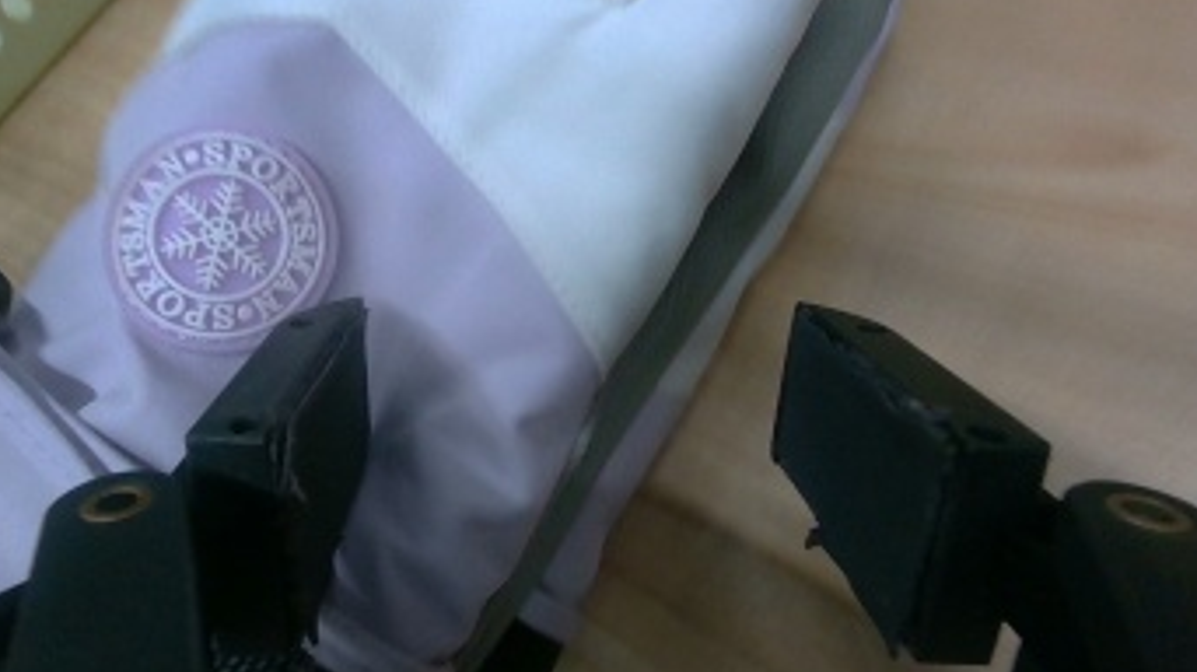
Input: Scanning the image left to right, which of the round embossed emblem or the glove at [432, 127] would the arm reach last?
Output: the glove
Input: In Hebrew reading order, which of the round embossed emblem or the glove would be read first?
Output: the glove
